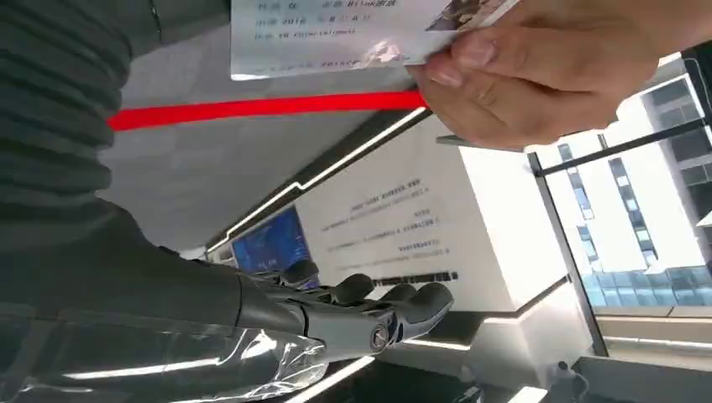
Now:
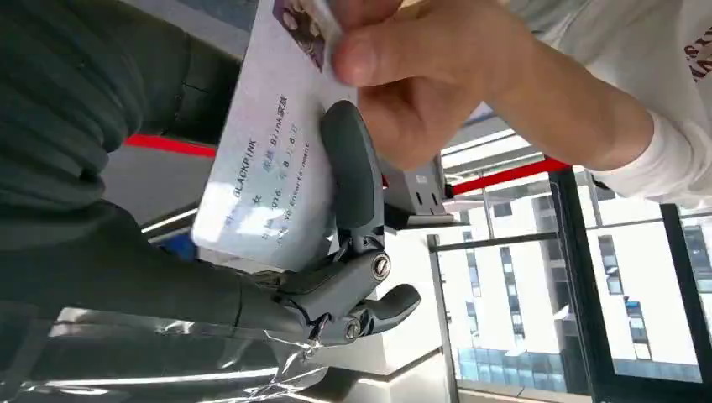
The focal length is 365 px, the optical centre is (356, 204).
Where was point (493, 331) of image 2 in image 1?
[616, 252]
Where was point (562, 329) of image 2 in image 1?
[705, 238]
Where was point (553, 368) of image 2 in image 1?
[699, 281]
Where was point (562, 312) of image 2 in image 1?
[708, 218]
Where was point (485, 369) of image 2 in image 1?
[612, 294]
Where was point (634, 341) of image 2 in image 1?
out of view
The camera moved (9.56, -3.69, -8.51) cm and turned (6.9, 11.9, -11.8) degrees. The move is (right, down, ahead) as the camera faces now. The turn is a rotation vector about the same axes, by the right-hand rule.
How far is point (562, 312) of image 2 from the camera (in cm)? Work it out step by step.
Same point in image 1: (708, 218)
Lens distortion: small
Corrected for the turn = (708, 218) rotated by (-6.9, -11.9, 11.8) degrees = (578, 312)
Shift in x = 578 - 562 = 16 px
Pixels from centre = 578 - 356 = 222 px
Depth = (focal length * move right - pixels from centre * move ahead) / shift = (365 * 9.56 - 222 * (-8.51)) / 16 = (3489.4 - (-1889.22)) / 16 = 5378.62 / 16 = 336.2 cm
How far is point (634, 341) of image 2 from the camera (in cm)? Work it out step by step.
Same point in image 1: out of view, so can't triangulate
Depth by eye ≈ 291.5 cm
